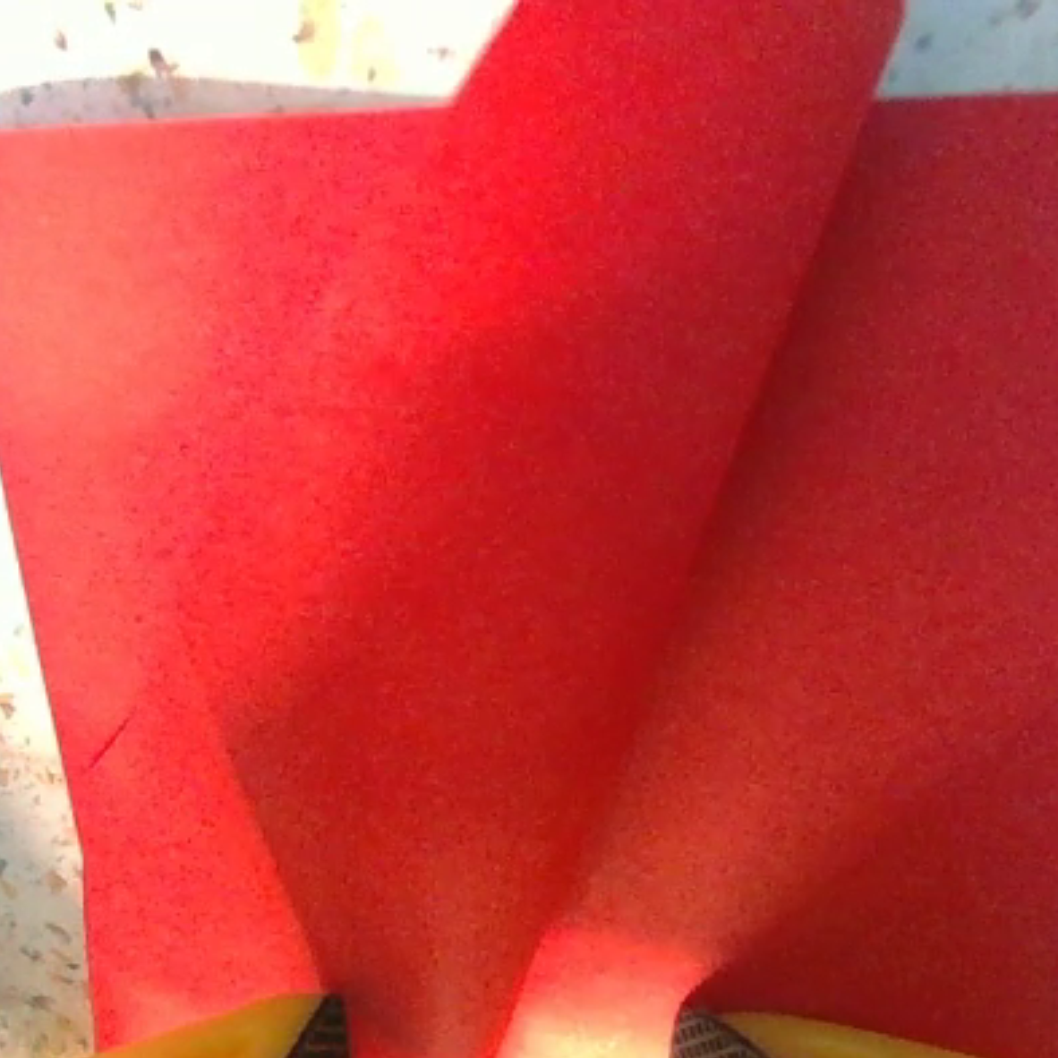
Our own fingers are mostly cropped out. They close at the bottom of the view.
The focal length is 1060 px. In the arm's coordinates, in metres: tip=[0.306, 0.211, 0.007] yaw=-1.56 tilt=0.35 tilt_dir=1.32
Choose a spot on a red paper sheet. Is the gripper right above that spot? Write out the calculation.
Red paper sheet: at (516, 699)
Spot straight below the gripper: (537, 1035)
Gap right in the picture ≈ -0.001 m
Gap up in the picture ≈ 0.034 m
Picture right, in the arm's axes = (cos(yaw), sin(yaw)) = (cos(-1.56), sin(-1.56)) = (0.011, -1.000)
Picture up, in the arm's axes = (-sin(yaw), cos(yaw)) = (1.000, 0.011)
Move = gap right × picture right + gap up × picture up = -0.001 × (0.011, -1.000) + 0.034 × (1.000, 0.011) = (0.034, 0.001) m
Goal = tip + move = (0.306, 0.211) + (0.034, 0.001) = (0.340, 0.212) m
Distance to move = √(0.034² + 0.001²) = 0.034 m
Lined up (within 0.02 m)? 0.034 ≥ 0.02, so no
